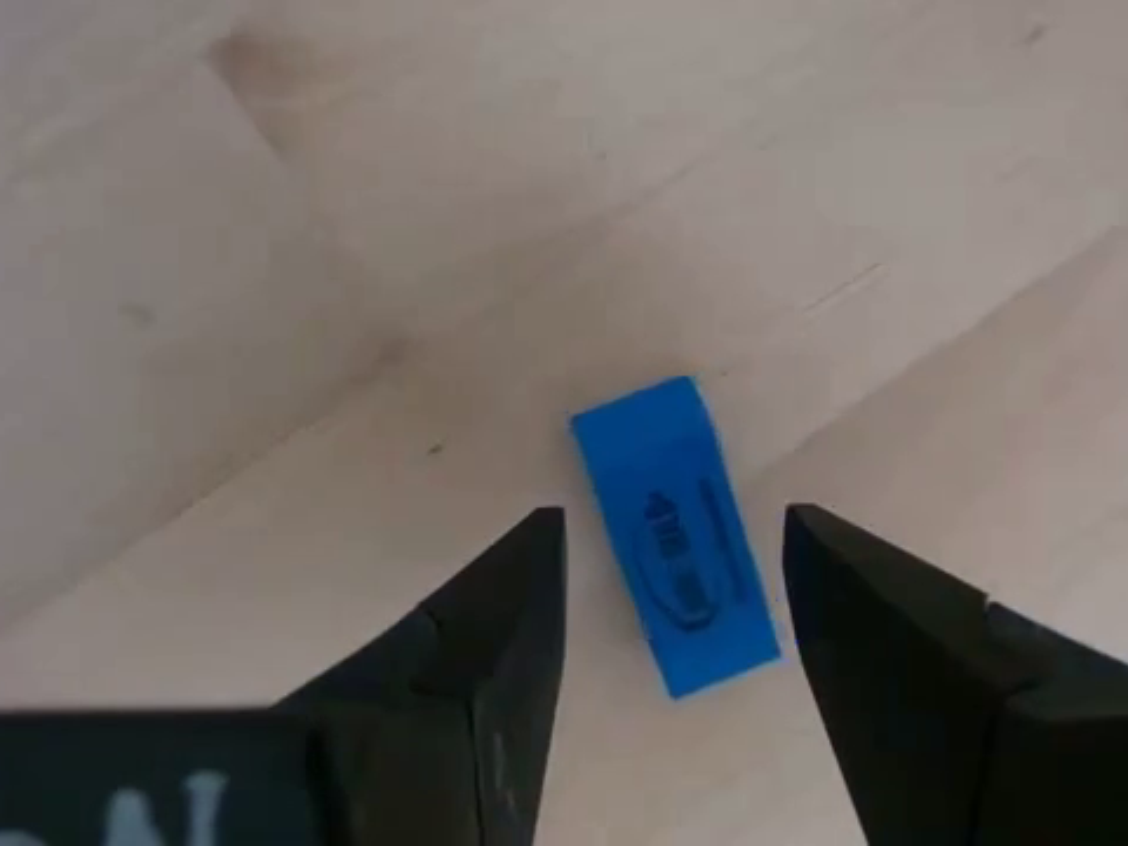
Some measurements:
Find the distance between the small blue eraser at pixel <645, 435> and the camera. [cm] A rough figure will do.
12 cm or so.
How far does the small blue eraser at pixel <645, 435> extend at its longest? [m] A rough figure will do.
Best guess, 0.05 m.
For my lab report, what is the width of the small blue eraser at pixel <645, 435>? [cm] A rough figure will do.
About 2 cm.
